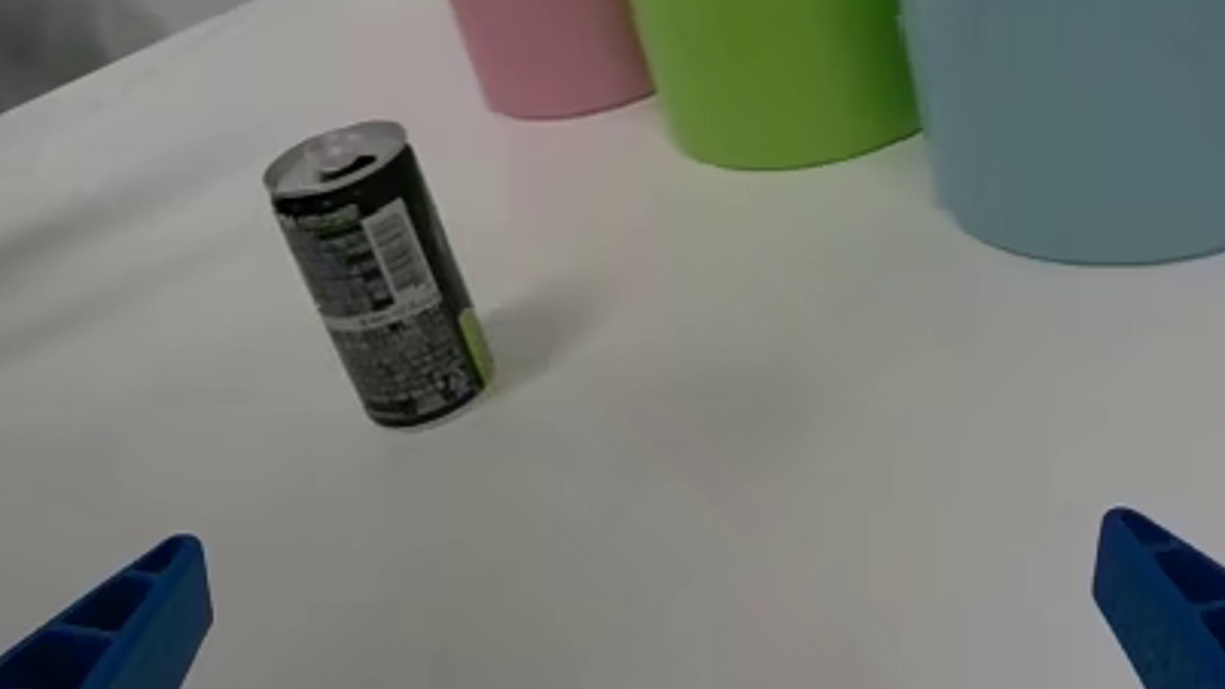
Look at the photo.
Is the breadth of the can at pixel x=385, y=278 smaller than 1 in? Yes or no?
no

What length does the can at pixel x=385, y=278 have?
around 4.4 in

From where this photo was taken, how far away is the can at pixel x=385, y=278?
around 16.2 in

